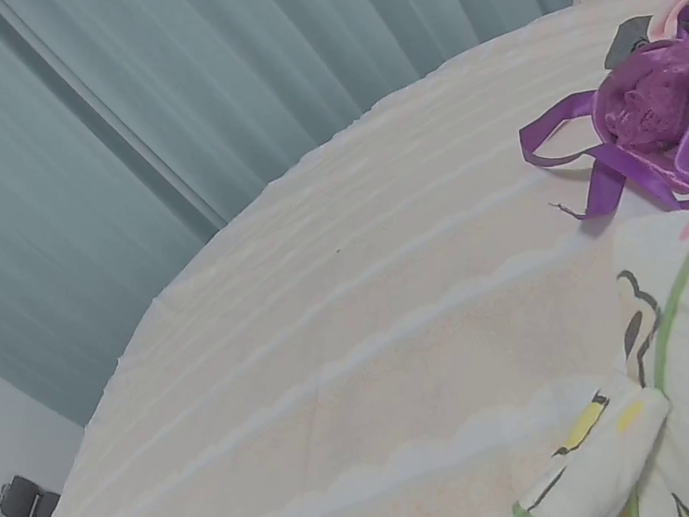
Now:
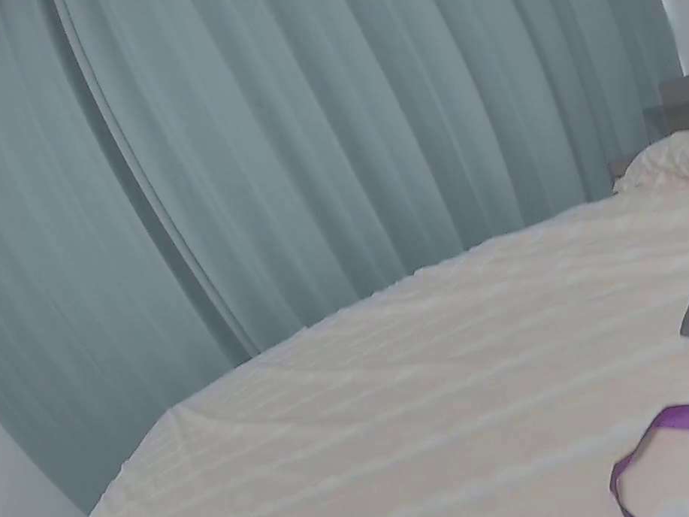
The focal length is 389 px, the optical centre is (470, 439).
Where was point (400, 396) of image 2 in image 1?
[352, 180]
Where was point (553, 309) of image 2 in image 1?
[493, 84]
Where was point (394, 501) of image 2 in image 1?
[341, 238]
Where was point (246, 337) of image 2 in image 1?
[216, 216]
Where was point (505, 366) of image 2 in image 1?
[444, 128]
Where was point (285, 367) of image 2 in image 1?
[253, 215]
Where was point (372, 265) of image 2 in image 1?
[333, 119]
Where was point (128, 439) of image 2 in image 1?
[123, 347]
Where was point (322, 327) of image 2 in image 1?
[286, 175]
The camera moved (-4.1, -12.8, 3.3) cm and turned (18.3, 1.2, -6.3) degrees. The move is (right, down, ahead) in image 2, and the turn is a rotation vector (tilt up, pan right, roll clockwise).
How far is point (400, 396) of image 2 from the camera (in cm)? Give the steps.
Match in image 1: (352, 180)
Lens distortion: too large to triangulate
Estimated depth: about 43.3 cm
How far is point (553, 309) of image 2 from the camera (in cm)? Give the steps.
Match in image 1: (493, 84)
Lens distortion: too large to triangulate
Estimated depth: about 44.6 cm
